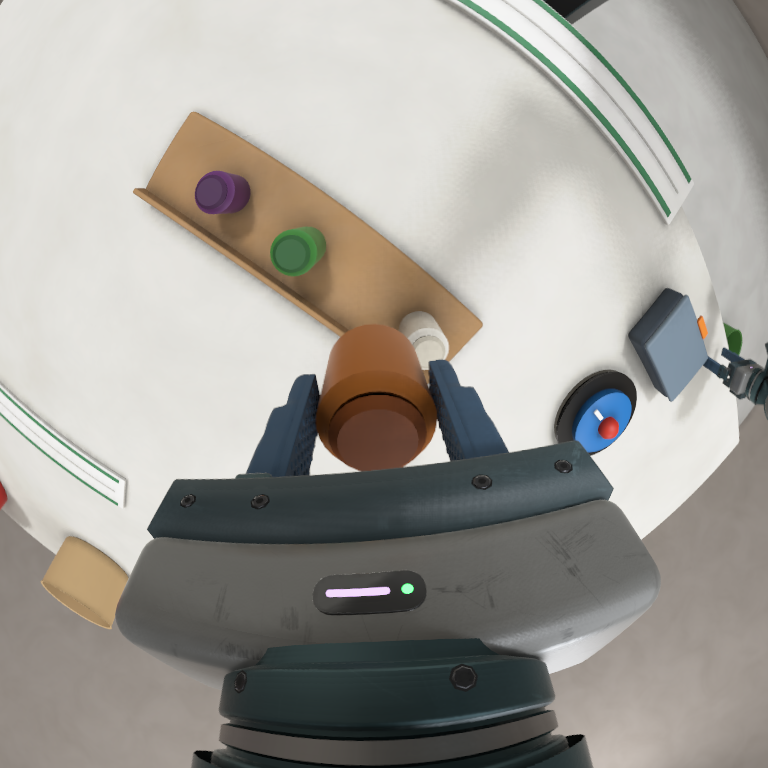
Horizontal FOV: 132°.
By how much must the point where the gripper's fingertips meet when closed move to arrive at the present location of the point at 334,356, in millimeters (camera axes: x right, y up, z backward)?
(-20, 14, -4)

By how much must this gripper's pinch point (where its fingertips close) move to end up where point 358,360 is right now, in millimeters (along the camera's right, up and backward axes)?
(-6, 11, 20)

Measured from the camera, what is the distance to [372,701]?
1.04 inches

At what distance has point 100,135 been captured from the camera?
26.4cm

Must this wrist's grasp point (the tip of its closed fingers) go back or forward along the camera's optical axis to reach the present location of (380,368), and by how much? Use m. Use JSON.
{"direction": "back", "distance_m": 0.029}

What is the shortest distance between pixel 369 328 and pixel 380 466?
76 mm

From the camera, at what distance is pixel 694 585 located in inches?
58.85

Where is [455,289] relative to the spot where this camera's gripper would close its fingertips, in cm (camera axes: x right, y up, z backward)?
(10.1, 12.7, -26.5)

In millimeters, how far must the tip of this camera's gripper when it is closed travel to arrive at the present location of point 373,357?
23

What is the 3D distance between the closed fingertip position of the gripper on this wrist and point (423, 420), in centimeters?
3.8

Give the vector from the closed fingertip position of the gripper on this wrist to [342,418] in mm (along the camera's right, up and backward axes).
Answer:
(-11, -13, 34)

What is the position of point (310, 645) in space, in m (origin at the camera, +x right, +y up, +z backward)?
(-0.011, -0.038, -0.037)

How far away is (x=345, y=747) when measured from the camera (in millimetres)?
21

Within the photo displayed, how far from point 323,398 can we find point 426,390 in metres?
0.04

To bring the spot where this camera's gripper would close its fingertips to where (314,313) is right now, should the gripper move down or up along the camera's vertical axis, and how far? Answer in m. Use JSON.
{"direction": "up", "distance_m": 0.087}

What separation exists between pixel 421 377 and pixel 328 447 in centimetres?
5.3

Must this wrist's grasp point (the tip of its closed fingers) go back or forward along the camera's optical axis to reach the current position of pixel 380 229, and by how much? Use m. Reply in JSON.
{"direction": "forward", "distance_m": 0.223}

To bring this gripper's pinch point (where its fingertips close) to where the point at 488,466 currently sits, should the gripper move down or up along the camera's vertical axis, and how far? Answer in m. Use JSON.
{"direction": "down", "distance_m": 0.019}

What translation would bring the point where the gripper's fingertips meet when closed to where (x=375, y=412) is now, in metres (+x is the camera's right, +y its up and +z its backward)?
(0.002, -0.011, 0.036)

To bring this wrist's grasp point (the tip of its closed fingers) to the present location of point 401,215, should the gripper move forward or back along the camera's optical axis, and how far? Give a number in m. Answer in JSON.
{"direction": "forward", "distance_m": 0.215}
